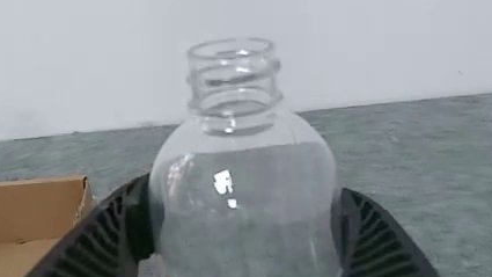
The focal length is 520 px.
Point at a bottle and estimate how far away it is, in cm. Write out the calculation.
Pixel: (257, 245)
Endpoints: (151, 204), (335, 201)
Apparent size = √((335 − 151)² + (204 − 201)²) = 184 px
Real size ≈ 4.2 cm
Distance from the camera = focal length × real size ÷ apparent size = 520 × 4.2 ÷ 184 = 11.9 cm
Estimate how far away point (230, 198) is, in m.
0.113
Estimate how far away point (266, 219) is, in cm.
11.3
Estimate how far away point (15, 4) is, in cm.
47.4
